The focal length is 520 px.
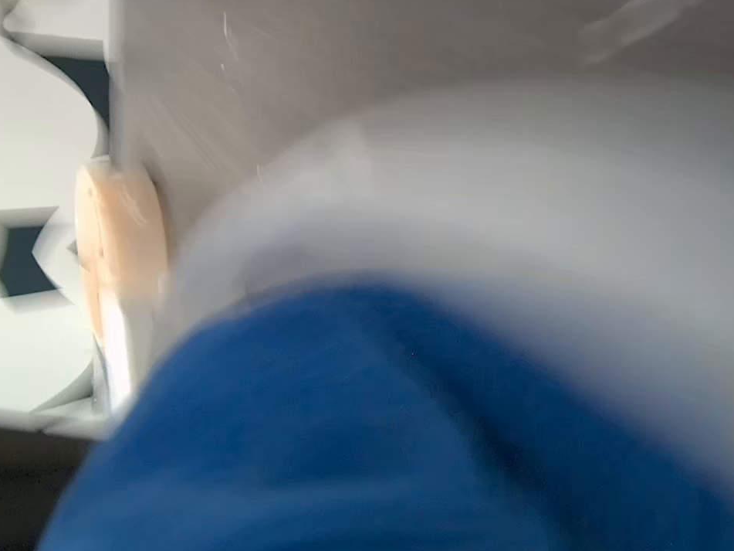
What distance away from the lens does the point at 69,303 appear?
61.0 cm

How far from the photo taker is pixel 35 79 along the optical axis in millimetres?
480

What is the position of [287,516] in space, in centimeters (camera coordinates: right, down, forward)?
(-1.0, 2.8, 7.0)

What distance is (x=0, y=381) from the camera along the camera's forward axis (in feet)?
1.994

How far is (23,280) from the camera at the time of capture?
0.568 metres

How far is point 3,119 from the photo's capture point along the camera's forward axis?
48.2 cm

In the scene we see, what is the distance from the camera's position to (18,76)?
1.546ft

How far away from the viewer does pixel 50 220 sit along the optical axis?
55.2cm

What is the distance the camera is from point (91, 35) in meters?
0.487

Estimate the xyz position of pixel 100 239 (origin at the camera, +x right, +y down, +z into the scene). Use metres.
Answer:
(-0.186, -0.024, 0.356)

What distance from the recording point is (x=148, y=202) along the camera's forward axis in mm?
367
